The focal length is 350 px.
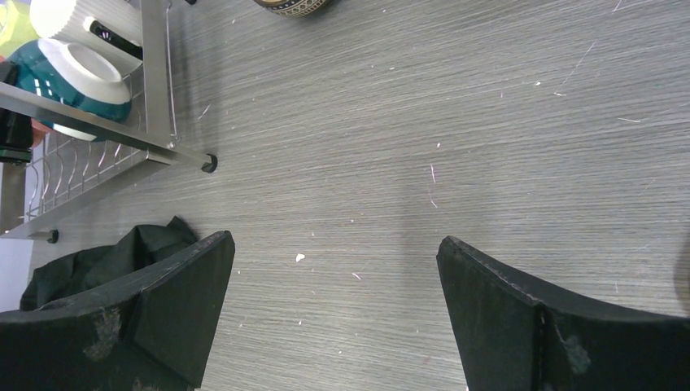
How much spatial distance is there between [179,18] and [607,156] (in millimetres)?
552

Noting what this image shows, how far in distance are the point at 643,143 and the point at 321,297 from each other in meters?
0.276

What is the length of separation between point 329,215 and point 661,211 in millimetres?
248

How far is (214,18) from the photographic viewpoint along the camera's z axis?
18.56 inches

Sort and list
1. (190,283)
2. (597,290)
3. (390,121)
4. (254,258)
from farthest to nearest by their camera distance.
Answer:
(254,258)
(390,121)
(597,290)
(190,283)

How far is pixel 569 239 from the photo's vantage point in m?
0.246

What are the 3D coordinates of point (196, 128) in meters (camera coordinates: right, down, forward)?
(-0.188, -0.093, 0.457)

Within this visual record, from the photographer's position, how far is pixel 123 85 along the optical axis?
38.8cm

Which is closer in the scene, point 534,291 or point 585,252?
point 534,291

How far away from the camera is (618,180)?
238 mm

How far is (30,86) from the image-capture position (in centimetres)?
32.8

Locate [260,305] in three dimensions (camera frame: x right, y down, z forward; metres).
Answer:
(-0.083, 0.109, 0.366)

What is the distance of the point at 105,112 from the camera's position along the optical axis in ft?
1.217

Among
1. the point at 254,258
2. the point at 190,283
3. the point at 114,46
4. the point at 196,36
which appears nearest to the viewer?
the point at 190,283

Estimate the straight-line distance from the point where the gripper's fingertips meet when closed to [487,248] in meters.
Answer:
0.169

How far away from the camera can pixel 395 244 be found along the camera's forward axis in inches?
12.09

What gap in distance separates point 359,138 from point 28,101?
26.7 centimetres

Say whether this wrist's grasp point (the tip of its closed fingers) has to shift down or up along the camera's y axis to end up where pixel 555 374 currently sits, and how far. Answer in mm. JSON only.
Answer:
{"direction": "down", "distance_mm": 17}

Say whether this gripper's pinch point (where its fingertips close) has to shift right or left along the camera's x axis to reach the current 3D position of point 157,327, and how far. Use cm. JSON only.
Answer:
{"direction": "left", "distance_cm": 4.4}

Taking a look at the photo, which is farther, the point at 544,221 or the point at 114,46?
the point at 114,46

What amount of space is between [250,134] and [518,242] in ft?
0.984

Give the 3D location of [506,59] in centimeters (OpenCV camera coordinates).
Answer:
(13.5, -11.4, 28.4)

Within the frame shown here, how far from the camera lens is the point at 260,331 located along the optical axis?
361 mm

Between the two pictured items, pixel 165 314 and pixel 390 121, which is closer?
pixel 165 314

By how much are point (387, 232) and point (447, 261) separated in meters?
0.176

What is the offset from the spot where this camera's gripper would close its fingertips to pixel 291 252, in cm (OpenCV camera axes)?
(-4.7, 3.6, 20.8)

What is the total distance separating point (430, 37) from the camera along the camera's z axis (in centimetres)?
31.9
